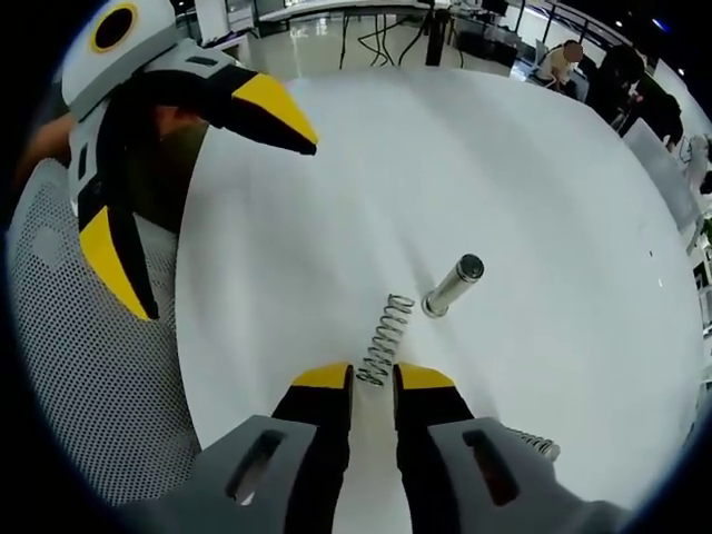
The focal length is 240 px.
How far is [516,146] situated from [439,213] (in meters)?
0.172

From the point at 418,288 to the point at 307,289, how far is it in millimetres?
70

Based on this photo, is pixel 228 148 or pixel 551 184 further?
pixel 228 148

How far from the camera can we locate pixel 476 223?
16.6 cm

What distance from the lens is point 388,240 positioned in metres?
0.159

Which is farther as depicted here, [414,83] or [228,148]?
[414,83]

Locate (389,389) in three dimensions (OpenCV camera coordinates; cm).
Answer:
(1.4, 7.2, 11.8)

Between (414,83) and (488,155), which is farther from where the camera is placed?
(414,83)

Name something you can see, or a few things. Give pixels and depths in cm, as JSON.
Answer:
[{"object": "pin", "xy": [453, 285], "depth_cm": 9.7}, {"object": "spring", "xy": [386, 339], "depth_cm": 13.1}]

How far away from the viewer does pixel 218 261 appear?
0.503 feet

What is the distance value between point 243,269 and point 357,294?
0.083 m

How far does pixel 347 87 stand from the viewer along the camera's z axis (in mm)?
272

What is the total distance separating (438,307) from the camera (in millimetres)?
126

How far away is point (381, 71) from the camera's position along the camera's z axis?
1.006ft

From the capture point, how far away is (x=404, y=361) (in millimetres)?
126

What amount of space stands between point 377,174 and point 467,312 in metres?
0.129

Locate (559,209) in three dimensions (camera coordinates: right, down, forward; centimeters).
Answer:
(19.8, -5.4, 17.7)

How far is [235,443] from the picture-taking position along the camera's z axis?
0.142ft
